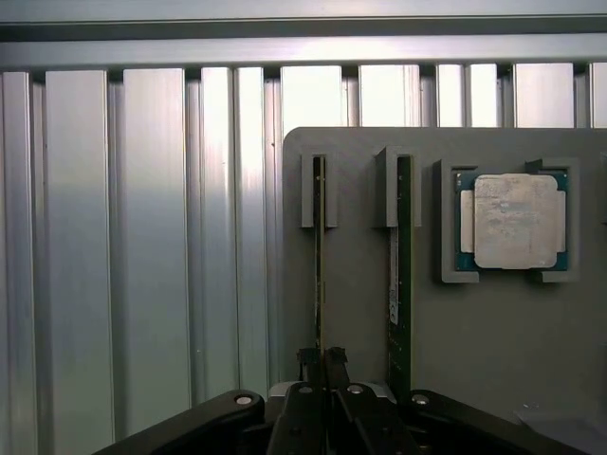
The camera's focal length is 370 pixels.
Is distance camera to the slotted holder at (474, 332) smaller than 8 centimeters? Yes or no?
No.
